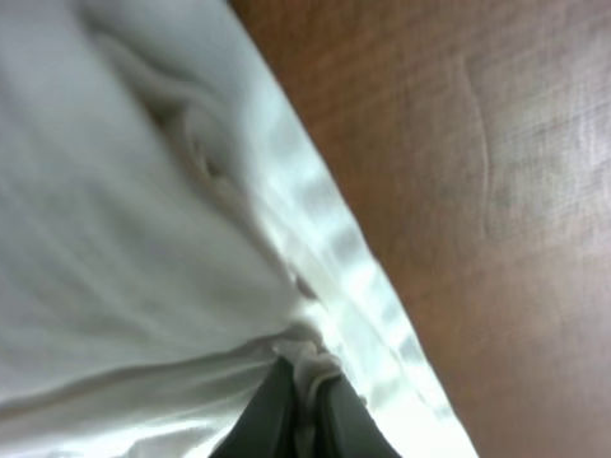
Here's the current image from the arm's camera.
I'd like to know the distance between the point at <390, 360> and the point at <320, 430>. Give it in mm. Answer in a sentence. The straight-line distance between the point at <390, 360> and the point at <320, 430> is 36 mm.
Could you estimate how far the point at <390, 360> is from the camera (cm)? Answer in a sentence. In this image, the depth of the point at <390, 360> is roughly 10.3 cm.
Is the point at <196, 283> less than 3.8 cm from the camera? Nope.
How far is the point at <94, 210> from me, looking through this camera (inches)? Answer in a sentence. The distance between the lens and the point at <94, 210> is 3.2 in.
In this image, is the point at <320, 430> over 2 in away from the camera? Yep.
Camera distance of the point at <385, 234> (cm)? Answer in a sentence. From the lens, the point at <385, 234> is about 8.5 cm away.
